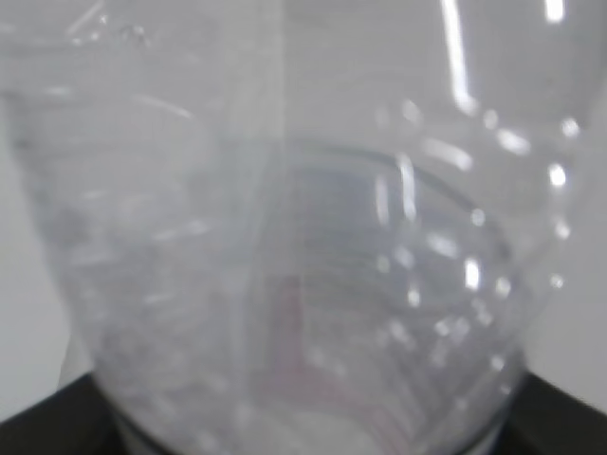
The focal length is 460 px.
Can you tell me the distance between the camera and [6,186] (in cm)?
36.6

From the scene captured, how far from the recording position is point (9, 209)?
1.213 ft

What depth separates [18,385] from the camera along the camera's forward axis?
375 mm

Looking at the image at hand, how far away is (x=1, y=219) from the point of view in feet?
1.176

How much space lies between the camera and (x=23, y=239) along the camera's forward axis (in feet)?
1.267

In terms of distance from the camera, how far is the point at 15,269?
0.375m

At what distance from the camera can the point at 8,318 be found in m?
0.363

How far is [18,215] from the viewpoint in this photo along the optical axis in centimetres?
38.1

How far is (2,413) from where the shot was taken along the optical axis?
0.352 meters
